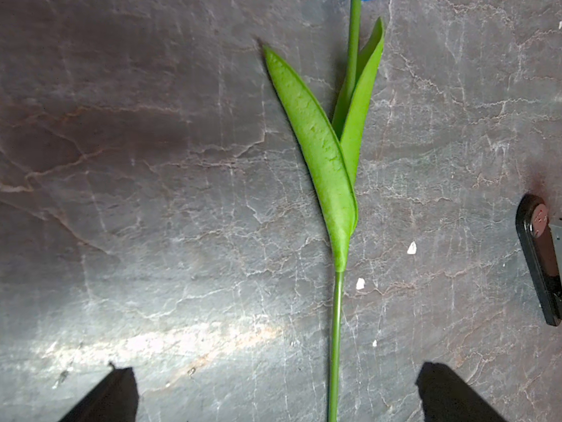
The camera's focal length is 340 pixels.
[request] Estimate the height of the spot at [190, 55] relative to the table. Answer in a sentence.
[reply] It's 0.0 cm up.
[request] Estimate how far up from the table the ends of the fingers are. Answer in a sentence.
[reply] I'd estimate 7.0 cm.
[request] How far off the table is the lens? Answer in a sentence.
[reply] The camera is at 14.6 cm.
